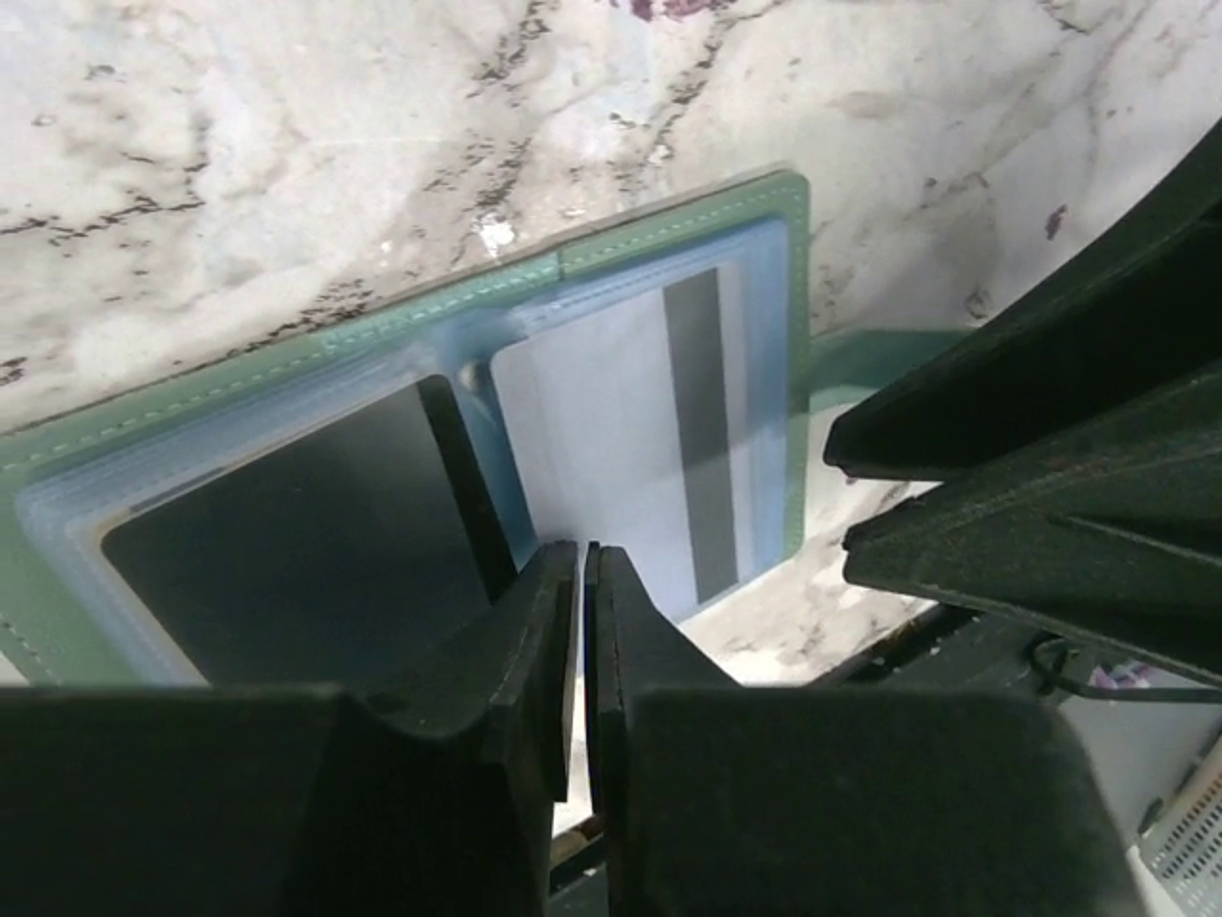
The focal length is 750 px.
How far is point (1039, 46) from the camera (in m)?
0.177
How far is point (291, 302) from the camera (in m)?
0.116
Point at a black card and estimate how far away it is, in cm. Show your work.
Position in the image: (287, 553)
Endpoints: (172, 639), (484, 489)
Size in pixels = √((484 − 172)² + (639 − 489)²) = 346 px
Actual size ≈ 5.6 cm
Depth = focal length × actual size / size in pixels = 750 × 5.6 / 346 = 12.1 cm
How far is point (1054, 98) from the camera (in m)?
0.188
